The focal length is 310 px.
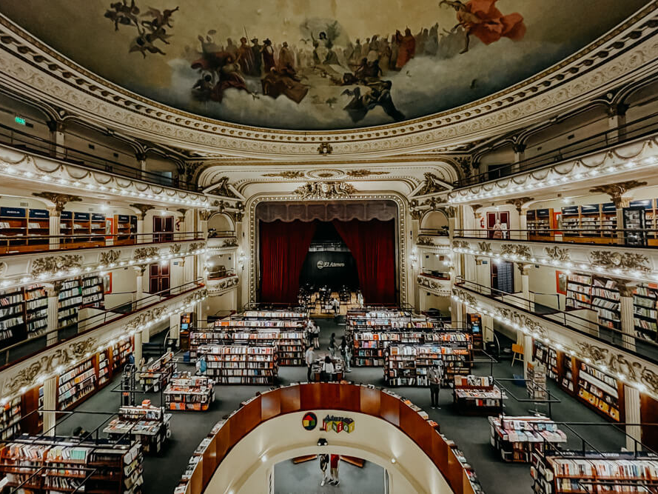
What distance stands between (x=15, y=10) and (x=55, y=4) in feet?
2.39

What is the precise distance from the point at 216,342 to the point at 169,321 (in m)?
5.02

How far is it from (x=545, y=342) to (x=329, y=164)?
8.98 m

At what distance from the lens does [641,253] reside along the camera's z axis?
5911 mm

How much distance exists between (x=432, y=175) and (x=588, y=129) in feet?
18.0

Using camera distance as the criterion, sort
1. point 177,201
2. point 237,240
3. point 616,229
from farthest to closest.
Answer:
point 237,240, point 177,201, point 616,229

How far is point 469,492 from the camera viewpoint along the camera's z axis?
5.50 meters

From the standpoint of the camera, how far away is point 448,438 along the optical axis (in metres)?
6.96

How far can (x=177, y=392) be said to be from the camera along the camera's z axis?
25.2ft

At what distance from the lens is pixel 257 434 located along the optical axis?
26.3 feet

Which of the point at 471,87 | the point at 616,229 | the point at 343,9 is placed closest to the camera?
the point at 616,229

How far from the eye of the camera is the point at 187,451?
20.9ft

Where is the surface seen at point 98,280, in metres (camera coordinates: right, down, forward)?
(-8.06, 1.16, 10.32)

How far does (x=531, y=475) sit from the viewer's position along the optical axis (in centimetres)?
595

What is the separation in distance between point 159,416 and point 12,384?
8.84 feet

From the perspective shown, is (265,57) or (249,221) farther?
(249,221)

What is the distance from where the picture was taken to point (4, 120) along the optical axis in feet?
20.9

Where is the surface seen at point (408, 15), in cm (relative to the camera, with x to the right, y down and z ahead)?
(197, -577, 776)

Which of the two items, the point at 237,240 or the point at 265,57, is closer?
the point at 265,57

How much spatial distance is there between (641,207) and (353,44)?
8.47 meters

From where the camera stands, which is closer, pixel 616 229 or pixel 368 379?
pixel 616 229

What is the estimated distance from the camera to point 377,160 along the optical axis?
1211 cm

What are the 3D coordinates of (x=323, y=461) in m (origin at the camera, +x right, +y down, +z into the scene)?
(-0.22, 6.91, 9.89)
